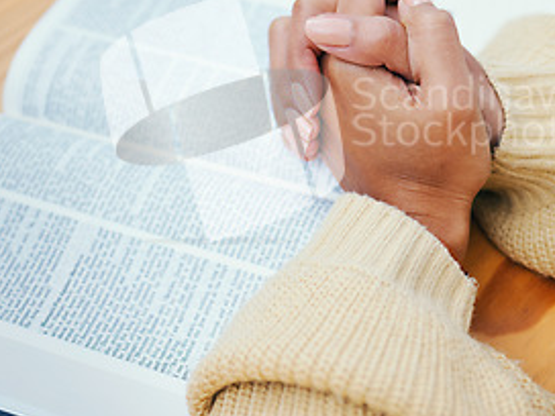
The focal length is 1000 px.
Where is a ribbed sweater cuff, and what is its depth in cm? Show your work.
Pixel: (392, 253)
Opposite edges: (327, 219), (474, 298)
Span in pixels = sqrt((474 - 327)^2 + (298 - 219)^2) = 167 px
True span: about 7.5 cm
Distance from the camera = focal length * true span / span in pixels = 1000 * 7.5 / 167 = 44.9 cm
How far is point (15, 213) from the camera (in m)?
0.502
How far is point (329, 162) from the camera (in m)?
0.510
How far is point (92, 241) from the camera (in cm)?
48.9
